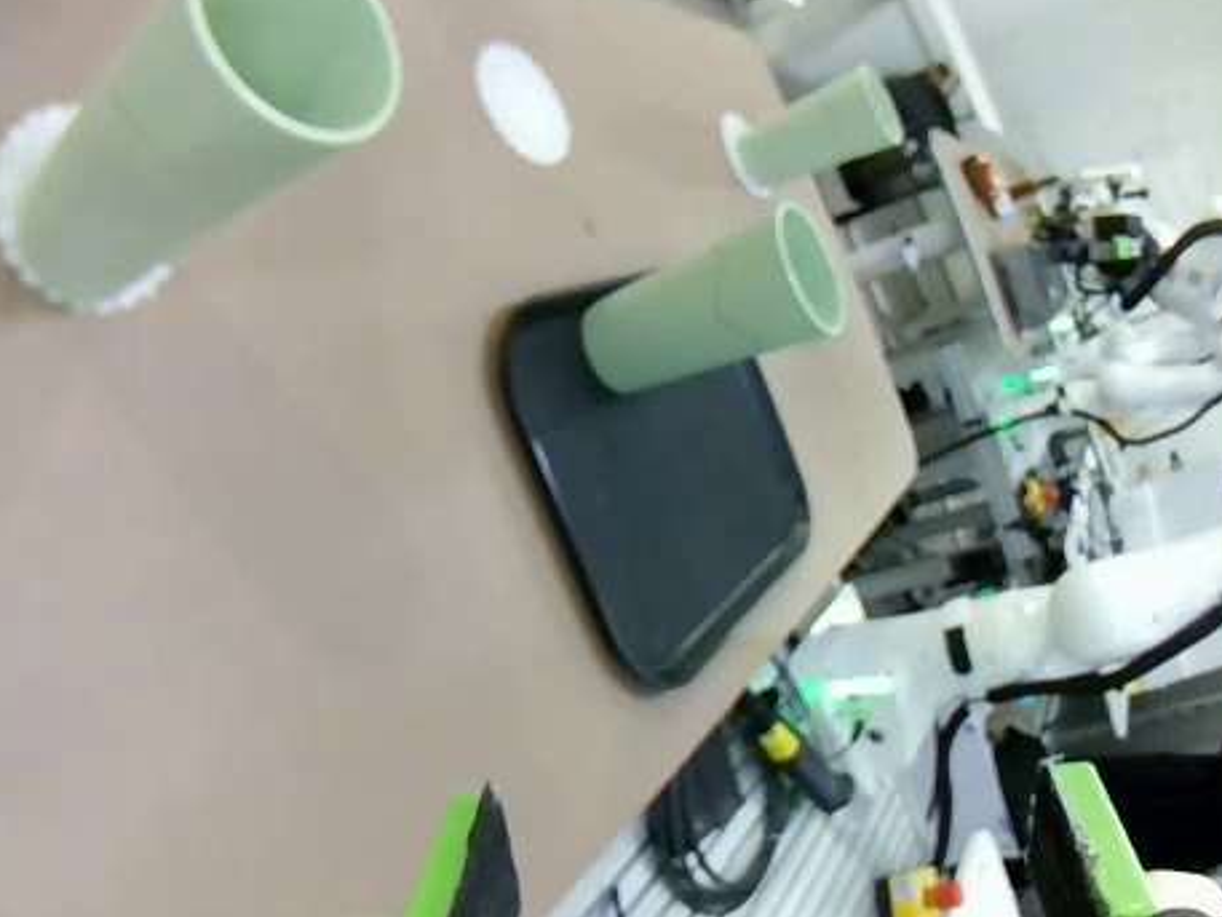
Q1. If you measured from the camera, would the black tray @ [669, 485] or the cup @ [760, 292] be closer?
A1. cup

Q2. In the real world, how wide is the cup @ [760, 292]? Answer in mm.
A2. 69

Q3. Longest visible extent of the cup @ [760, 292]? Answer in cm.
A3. 17.1

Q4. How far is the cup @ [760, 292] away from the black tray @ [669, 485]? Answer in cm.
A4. 18.3

